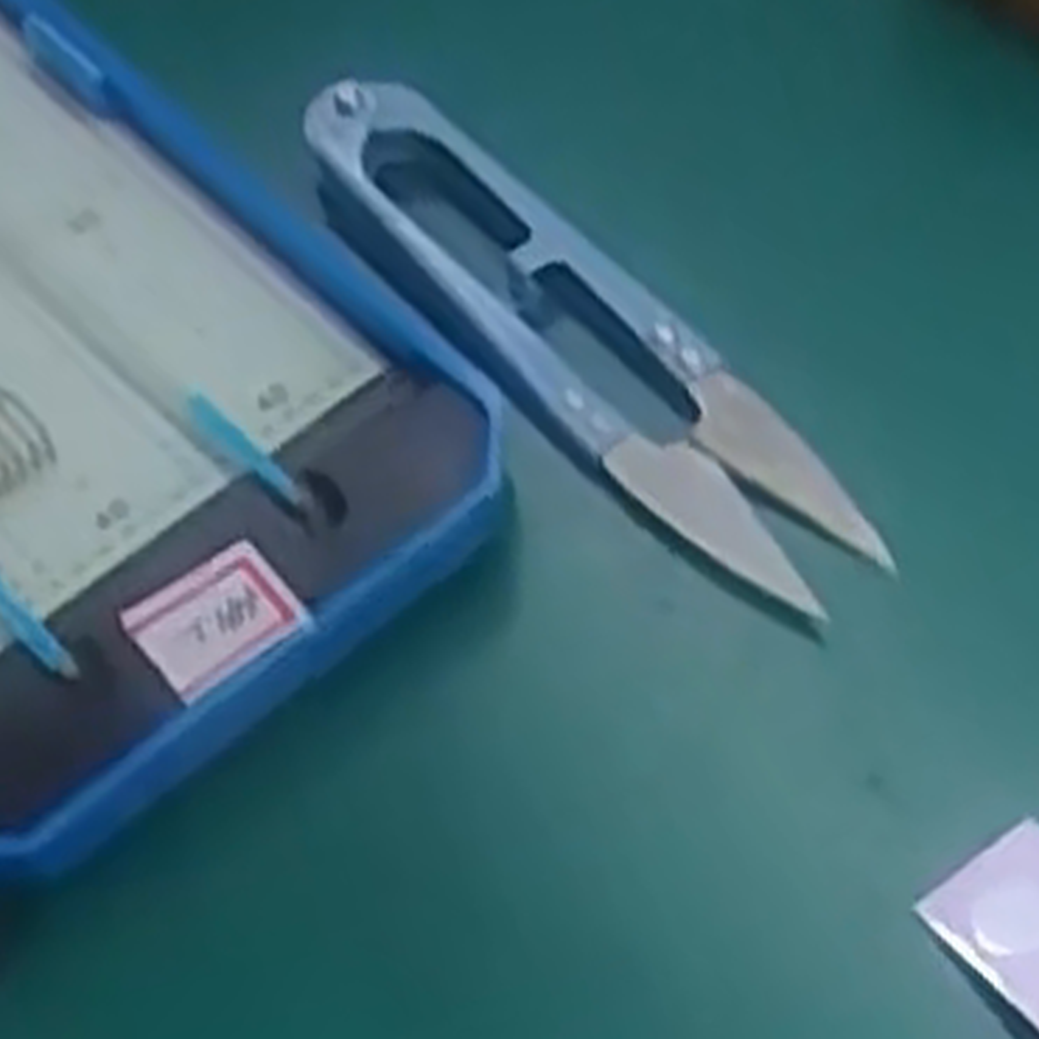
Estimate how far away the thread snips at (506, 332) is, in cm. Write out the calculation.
Opposite edges: (338, 79), (890, 571)
Real size: about 9.6 cm
Size in the image = sqrt((890 - 338)^2 + (571 - 79)^2) = 739 px
Focal length: about 2040 px
Depth = focal length * real size / size in the image = 2040 * 9.6 / 739 = 26.5 cm
